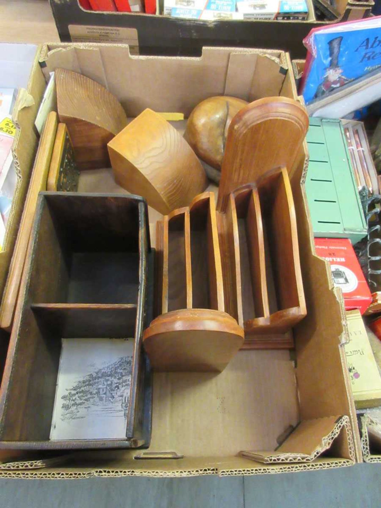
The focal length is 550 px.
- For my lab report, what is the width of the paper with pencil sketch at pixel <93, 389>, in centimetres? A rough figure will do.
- around 10 centimetres
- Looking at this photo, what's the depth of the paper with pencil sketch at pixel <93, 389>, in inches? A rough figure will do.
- around 28 inches
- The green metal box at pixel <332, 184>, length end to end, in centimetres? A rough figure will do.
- around 18 centimetres
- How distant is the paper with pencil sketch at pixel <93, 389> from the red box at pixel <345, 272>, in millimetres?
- around 370 millimetres
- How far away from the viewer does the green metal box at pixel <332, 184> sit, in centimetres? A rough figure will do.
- around 80 centimetres
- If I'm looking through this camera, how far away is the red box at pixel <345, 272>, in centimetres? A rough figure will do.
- around 73 centimetres
